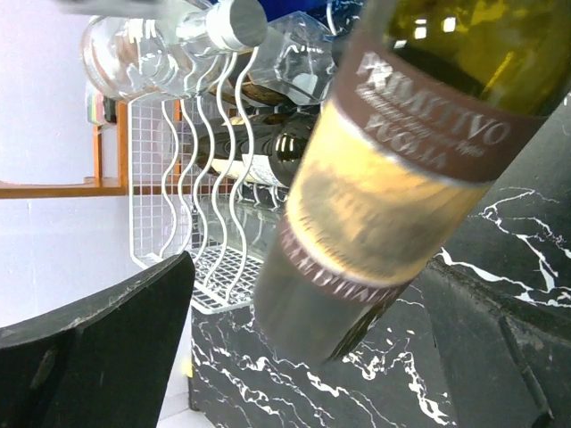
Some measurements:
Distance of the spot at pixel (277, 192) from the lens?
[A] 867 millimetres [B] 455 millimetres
B
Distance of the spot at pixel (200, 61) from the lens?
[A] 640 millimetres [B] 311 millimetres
B
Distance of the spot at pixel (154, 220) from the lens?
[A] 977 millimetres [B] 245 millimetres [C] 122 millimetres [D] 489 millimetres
D
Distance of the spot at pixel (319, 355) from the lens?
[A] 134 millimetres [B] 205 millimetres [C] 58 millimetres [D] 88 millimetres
B
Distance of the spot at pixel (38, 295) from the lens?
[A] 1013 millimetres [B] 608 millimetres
B
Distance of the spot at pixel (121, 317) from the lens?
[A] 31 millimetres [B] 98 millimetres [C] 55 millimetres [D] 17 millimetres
B
